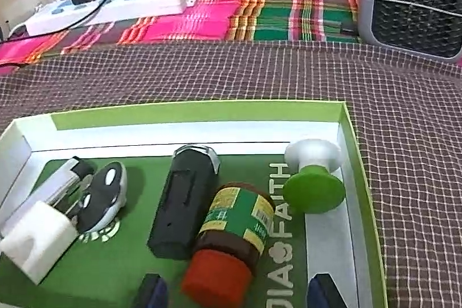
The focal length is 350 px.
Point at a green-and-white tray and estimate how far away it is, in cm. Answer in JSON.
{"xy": [201, 107], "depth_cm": 21.3}
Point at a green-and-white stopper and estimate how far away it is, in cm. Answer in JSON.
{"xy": [314, 176], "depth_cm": 17.0}
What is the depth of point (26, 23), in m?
0.416
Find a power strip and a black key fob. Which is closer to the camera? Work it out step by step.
Power strip: pixel (116, 3), depth ≈ 39.6 cm
Black key fob: pixel (105, 193), depth ≈ 18.3 cm
Comparison: 18.3 < 39.6
Answer: black key fob
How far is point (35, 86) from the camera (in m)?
0.311
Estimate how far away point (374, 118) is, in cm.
24.5
